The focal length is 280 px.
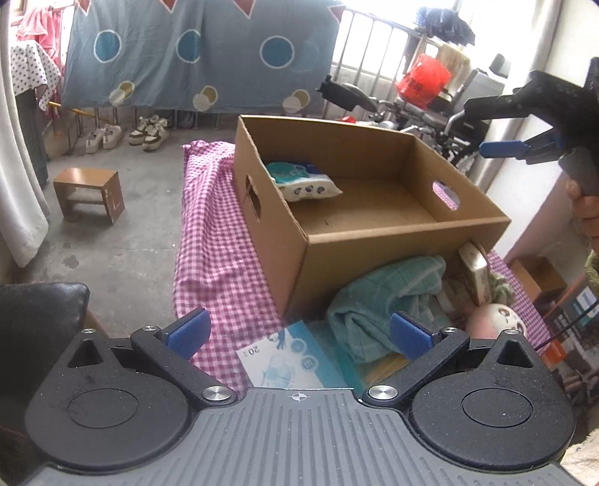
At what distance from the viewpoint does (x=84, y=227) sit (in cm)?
85.2

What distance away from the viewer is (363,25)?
51.53 inches

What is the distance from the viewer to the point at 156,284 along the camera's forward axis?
2.546 feet

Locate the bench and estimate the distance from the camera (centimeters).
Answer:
(209, 231), 33.8 centimeters

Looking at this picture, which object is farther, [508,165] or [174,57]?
[174,57]

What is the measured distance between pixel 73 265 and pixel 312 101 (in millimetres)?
1572

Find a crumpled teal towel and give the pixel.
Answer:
(377, 300)

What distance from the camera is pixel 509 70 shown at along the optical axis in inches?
42.09

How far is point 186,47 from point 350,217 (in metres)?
1.482

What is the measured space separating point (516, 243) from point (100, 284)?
4.980 ft

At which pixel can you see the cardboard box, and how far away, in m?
(375, 246), 0.238 m

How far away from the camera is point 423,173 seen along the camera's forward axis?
0.504 m

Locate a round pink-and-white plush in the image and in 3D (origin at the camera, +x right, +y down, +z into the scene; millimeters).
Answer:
(497, 317), at (226, 82, 256)

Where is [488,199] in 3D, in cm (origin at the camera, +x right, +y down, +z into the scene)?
(30.7, -7.6, 37.8)

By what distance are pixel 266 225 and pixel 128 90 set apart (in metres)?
1.641

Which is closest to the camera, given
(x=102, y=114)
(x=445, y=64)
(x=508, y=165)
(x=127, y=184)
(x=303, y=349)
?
(x=303, y=349)

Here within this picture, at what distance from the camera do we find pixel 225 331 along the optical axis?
0.253 m

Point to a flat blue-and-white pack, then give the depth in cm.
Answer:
(284, 360), 22.1 cm

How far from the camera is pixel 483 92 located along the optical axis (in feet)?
3.951

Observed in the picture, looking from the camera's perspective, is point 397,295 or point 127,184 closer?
point 397,295

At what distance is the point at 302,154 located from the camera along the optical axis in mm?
447

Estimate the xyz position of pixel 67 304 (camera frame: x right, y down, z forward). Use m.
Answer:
(-0.303, 0.077, 0.267)
